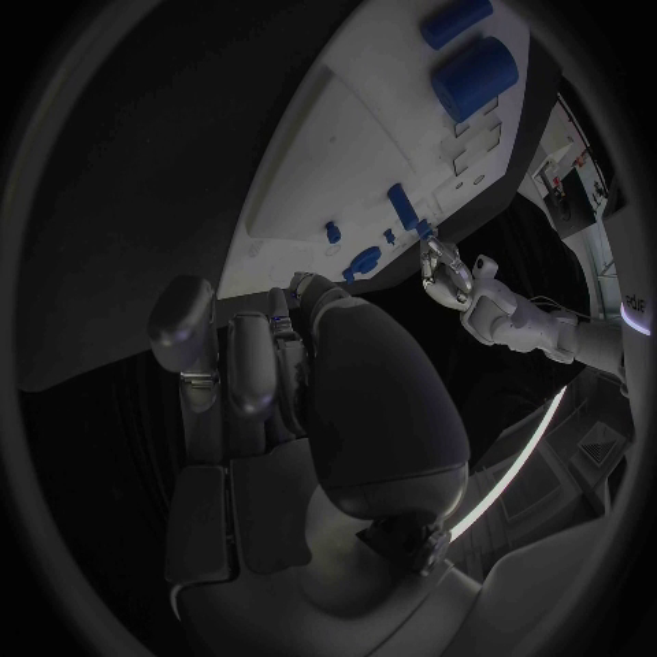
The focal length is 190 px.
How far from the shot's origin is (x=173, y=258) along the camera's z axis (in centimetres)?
12.2

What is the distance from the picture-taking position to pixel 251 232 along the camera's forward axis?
0.409 feet

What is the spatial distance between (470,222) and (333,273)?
48.1cm

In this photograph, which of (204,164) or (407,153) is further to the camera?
(407,153)

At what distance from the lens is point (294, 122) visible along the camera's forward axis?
0.250ft

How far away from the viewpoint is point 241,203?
0.397ft

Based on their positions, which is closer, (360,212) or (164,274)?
(164,274)

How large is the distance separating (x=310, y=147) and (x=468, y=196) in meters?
0.352

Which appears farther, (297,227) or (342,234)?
(342,234)

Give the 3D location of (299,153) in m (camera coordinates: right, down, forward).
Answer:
(-0.014, -0.080, 0.088)

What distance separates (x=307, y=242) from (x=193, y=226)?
0.399 feet

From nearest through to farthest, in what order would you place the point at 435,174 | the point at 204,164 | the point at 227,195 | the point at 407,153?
the point at 204,164, the point at 227,195, the point at 407,153, the point at 435,174

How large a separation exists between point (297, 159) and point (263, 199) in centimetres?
3.1

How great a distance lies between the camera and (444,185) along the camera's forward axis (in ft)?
0.642

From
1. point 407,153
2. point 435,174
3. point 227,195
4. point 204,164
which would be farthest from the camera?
point 435,174

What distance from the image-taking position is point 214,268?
0.540 feet

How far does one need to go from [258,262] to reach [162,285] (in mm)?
102

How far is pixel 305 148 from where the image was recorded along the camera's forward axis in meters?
0.086

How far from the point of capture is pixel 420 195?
205 millimetres

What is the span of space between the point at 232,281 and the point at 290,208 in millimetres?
108

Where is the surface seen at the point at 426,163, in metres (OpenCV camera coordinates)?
(0.112, -0.144, 0.152)

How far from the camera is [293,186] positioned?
0.353 ft

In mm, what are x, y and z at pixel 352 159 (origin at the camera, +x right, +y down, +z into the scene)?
(20, -94, 106)
